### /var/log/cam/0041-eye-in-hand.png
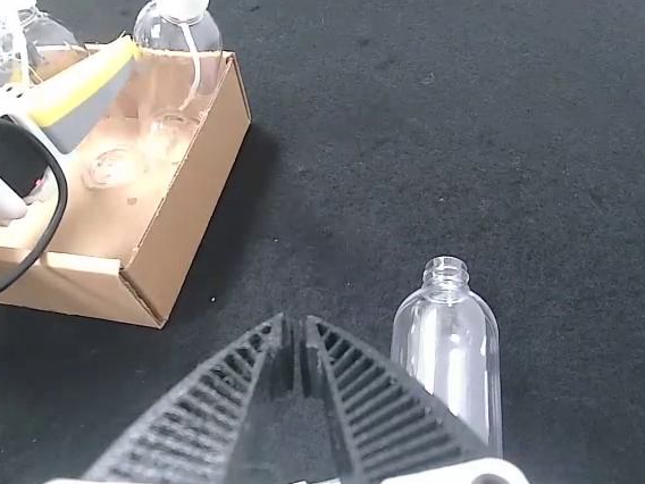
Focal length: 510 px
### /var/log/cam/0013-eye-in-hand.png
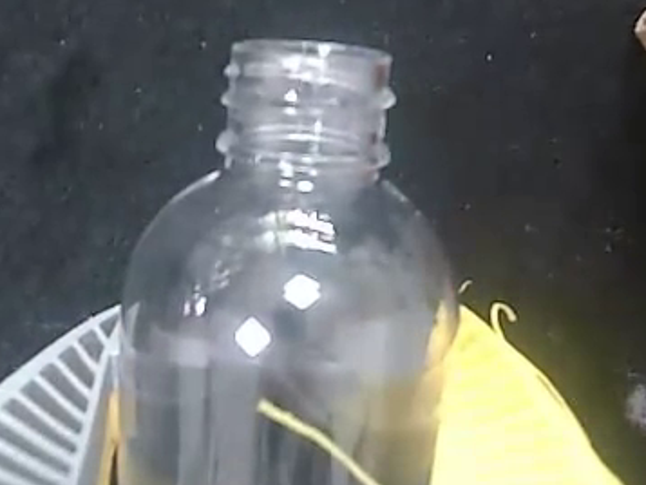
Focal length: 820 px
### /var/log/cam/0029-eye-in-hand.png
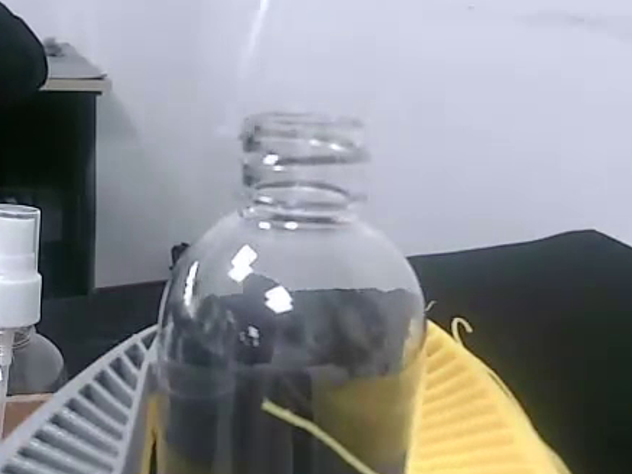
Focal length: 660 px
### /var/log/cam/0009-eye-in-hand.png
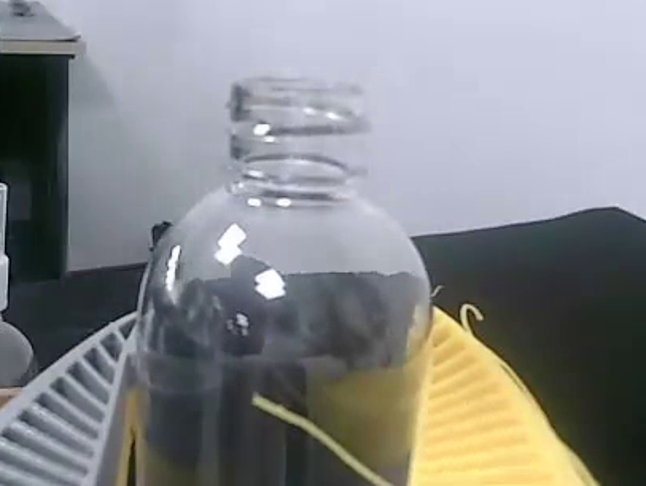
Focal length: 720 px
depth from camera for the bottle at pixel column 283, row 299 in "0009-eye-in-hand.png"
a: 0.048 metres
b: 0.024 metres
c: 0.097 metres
c

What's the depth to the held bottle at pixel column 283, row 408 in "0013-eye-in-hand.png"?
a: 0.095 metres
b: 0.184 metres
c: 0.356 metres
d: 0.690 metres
a

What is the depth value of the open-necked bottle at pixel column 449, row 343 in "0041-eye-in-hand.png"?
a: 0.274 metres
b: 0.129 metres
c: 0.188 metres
c

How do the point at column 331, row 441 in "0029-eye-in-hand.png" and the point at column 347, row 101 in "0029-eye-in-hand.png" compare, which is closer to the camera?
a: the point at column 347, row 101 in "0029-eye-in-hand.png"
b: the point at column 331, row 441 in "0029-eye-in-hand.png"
b

